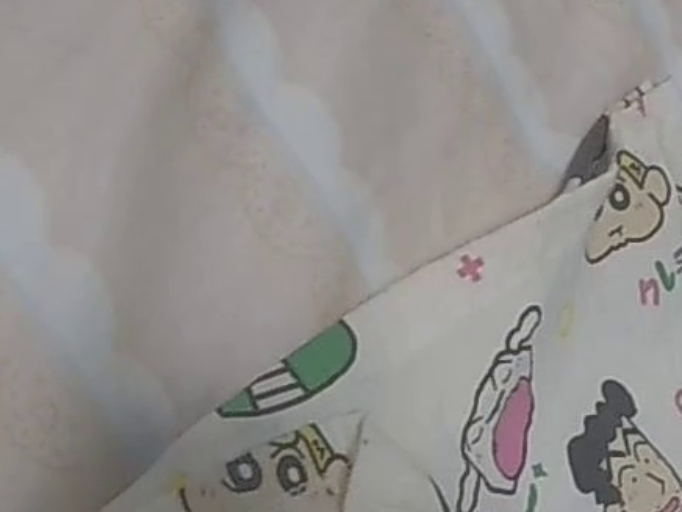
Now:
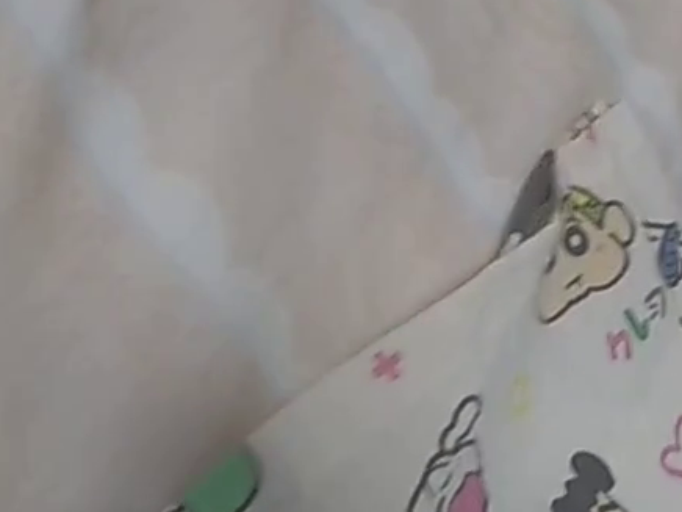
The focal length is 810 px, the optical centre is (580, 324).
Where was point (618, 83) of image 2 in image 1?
[662, 67]
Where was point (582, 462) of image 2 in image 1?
[611, 388]
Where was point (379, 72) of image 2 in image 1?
[469, 29]
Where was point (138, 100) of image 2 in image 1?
[275, 21]
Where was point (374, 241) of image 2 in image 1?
[455, 170]
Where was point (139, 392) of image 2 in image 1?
[256, 265]
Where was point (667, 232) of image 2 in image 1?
out of view
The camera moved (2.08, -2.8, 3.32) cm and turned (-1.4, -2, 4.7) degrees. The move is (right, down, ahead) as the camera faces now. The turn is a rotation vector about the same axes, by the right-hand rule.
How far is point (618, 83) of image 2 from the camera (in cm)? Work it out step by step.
Same point in image 1: (662, 67)
Lens distortion: too large to triangulate
Estimated depth: about 26.7 cm
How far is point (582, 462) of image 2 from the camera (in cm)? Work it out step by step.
Same point in image 1: (611, 388)
Lens distortion: small
Corrected for the turn = (611, 388) rotated by (1.4, 2, -4.7) degrees = (644, 364)
Parallax in y = 364 - 462 = -98 px
Pixels from centre = 364 - 324 = 40 px
Depth = (focal length * move down - pixels from centre * move ahead) / parallax = (810 * (-2.8) - 40 * 3.32) / (-98) = (-2268 - 132.8) / (-98) = -2400.8 / (-98) = 24.5 cm
